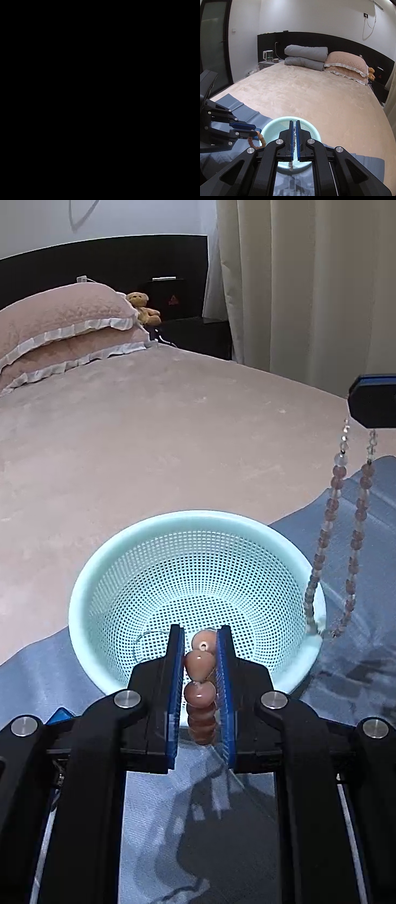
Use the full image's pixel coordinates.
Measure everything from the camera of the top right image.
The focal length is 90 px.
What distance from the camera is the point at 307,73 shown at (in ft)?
3.539

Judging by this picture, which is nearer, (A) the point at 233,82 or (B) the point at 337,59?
(B) the point at 337,59

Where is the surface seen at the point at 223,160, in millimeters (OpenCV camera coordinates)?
(-290, 244, 212)

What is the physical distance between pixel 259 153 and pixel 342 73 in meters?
1.319

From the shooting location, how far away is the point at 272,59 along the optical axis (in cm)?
165.6

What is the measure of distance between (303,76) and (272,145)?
0.925 meters

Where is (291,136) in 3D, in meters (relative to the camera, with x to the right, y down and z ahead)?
(-0.006, 0.039, 0.088)

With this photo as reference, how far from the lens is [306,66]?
124.7 centimetres

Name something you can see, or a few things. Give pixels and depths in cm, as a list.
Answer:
- headboard [322, 39]: 130.6 cm

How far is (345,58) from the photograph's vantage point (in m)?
1.067

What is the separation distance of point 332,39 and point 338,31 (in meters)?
0.201

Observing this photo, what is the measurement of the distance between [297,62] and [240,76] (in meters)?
1.344

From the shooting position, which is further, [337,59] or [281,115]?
[337,59]

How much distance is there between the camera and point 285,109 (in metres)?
0.502

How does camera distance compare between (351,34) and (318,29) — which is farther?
(318,29)

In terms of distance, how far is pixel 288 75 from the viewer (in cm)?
94.8

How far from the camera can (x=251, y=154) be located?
2.17 inches

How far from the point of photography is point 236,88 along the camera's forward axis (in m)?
0.678
